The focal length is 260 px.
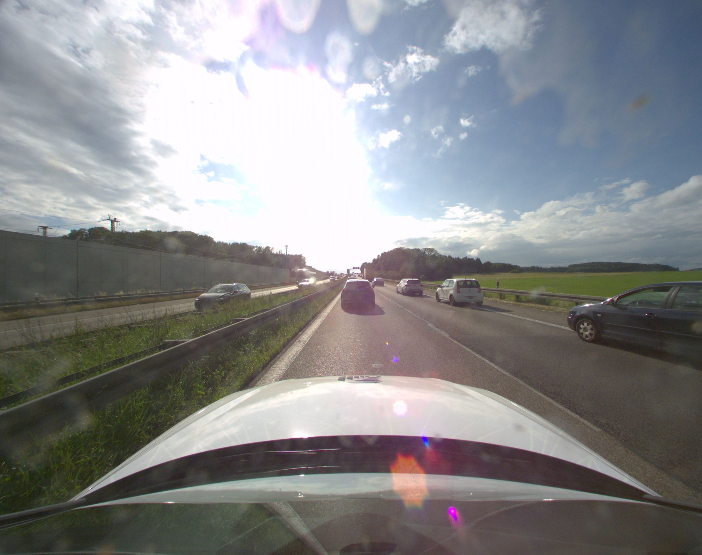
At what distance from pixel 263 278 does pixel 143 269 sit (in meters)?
40.9

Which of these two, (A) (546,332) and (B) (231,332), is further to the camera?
(A) (546,332)

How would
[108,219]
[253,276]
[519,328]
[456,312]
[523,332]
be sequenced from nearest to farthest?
1. [523,332]
2. [519,328]
3. [456,312]
4. [108,219]
5. [253,276]

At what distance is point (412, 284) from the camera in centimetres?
2191

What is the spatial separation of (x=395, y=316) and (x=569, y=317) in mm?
5343

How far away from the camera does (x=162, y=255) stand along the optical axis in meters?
34.3

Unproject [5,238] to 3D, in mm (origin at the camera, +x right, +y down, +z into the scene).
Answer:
(-25249, -2636, 18895)

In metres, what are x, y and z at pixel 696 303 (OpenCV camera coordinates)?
(5.91, 0.47, 4.56)

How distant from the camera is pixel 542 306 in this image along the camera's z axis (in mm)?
12353

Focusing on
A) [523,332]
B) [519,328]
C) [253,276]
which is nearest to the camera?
[523,332]

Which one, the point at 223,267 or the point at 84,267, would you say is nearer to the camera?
the point at 84,267

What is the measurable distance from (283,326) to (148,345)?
3660 mm

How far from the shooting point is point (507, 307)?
12982 millimetres

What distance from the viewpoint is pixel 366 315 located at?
10625 millimetres

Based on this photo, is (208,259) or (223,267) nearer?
(208,259)

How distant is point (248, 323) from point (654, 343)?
25.2ft

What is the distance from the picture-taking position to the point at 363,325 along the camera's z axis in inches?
335

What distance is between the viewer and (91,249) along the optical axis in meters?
25.1

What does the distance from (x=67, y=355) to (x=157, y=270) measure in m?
36.7

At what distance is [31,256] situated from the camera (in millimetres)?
20372

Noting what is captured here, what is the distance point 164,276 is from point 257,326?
36784 mm

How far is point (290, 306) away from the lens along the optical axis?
9.30 metres

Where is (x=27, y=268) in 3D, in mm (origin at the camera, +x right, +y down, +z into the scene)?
(-25133, -596, 20080)
